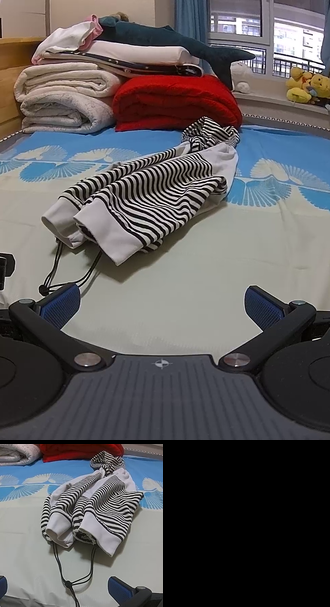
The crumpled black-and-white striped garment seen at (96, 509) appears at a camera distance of 44.9 cm.
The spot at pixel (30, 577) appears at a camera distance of 34.1 cm.
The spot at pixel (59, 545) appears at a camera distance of 42.8 cm.
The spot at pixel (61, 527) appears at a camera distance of 40.4 cm.
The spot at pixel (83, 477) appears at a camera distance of 76.8 cm.
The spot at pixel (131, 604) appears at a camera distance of 7.4 cm.
